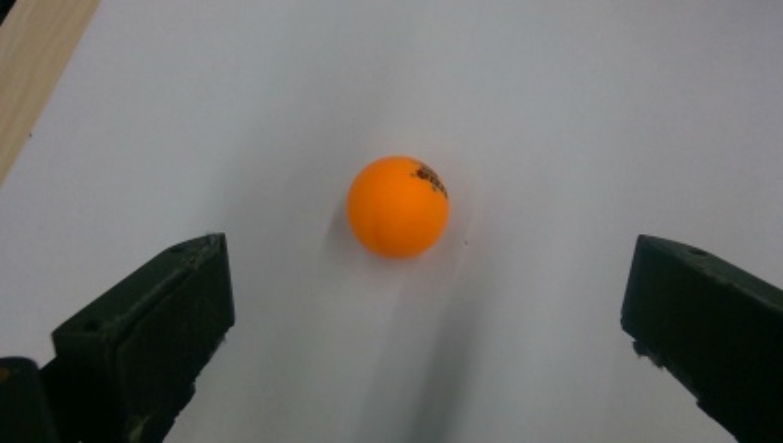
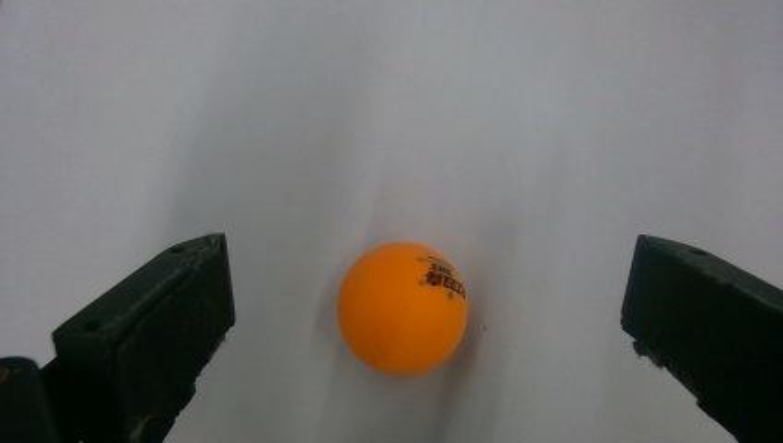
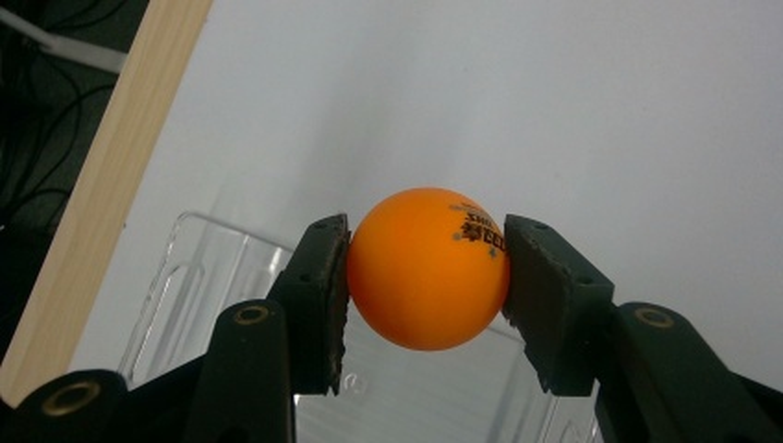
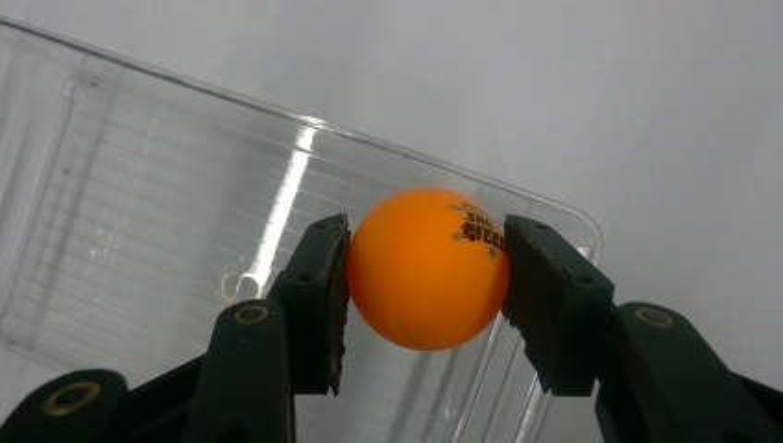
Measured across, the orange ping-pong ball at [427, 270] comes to 3.4 cm.
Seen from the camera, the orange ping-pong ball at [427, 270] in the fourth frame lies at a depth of 7.6 cm.
